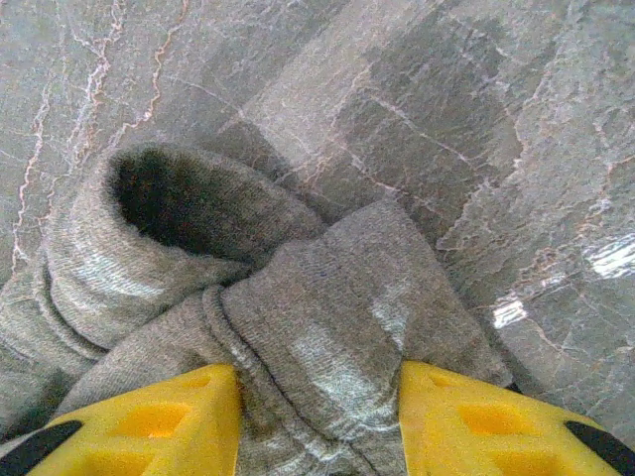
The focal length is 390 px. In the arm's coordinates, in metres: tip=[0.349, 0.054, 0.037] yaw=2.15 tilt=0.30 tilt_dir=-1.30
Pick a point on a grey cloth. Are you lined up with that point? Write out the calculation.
Grey cloth: pixel (180, 263)
Spot straight below the gripper: (323, 380)
Error right in the picture: about -0.031 m
Error up in the picture: about 0.029 m
Picture right, in the arm's axes = (cos(yaw), sin(yaw)) = (cos(2.15), sin(2.15)) = (-0.547, 0.837)
Picture up, in the arm's axes = (-sin(yaw), cos(yaw)) = (-0.837, -0.547)
Move = error right * picture right + error up * picture up = -0.031 * (-0.547, 0.837) + 0.029 * (-0.837, -0.547) = (-0.007, -0.042) m
Goal = tip + move = (0.349, 0.054) + (-0.007, -0.042) = (0.342, 0.012) m
Length of the move = sqrt((-0.007)^2 + (-0.042)^2) = 0.043 m
Lined up (within 0.02 m)? 0.043 >= 0.02, so no
